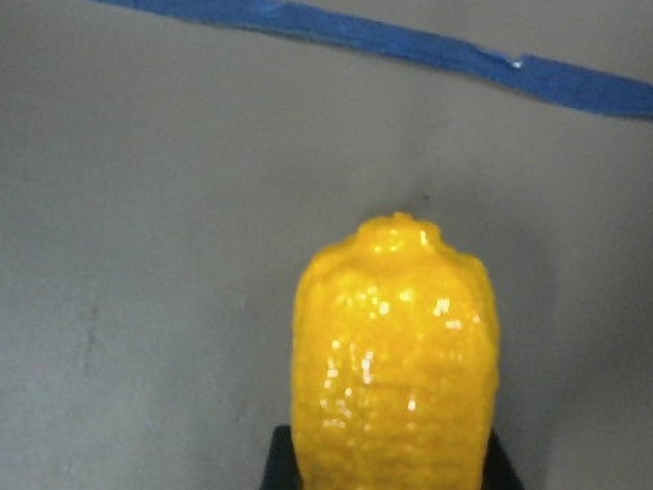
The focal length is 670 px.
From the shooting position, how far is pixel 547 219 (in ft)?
0.52

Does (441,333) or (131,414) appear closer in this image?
(441,333)

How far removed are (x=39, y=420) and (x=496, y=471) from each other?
106 millimetres

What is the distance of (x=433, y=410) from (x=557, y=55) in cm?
8.6

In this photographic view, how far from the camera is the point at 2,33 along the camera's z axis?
0.15 meters

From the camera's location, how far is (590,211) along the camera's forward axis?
15.7cm

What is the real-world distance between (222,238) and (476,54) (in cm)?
7.3

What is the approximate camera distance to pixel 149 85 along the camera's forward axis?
15.1 cm

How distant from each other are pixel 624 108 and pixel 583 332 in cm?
5.4

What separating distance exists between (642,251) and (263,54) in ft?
0.33

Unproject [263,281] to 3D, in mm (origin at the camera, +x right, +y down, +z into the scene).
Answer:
(-15, 9, 158)

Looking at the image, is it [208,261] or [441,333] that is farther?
[208,261]

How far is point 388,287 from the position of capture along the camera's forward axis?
128 mm

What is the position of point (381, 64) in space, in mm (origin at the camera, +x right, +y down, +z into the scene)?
(13, -42, 151)

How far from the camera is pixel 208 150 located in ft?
0.50

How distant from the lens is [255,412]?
163 mm

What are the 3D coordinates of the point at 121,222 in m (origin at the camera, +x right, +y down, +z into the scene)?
(-0.047, -0.005, 0.155)

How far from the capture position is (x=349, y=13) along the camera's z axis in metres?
0.15

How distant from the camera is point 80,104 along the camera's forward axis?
15.1cm

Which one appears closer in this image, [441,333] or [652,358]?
[441,333]

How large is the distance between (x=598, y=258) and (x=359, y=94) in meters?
0.07
